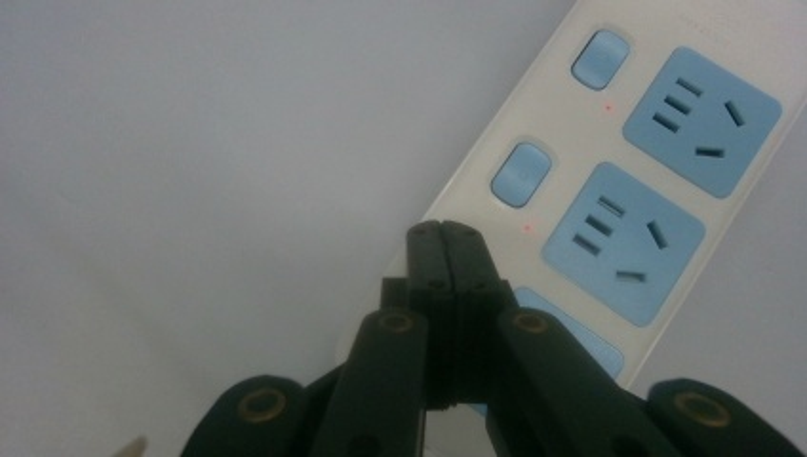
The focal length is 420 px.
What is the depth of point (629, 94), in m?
0.12
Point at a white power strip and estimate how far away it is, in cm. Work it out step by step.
Location: (623, 242)
Edge pixels: (532, 66), (737, 211)
Size in the image = √((737 − 532)² + (211 − 66)²) = 251 px
Actual size ≈ 7.1 cm
Depth = focal length × actual size ÷ size in the image = 420 × 7.1 ÷ 251 = 11.9 cm
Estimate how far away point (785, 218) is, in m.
0.15
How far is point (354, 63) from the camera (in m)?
0.15
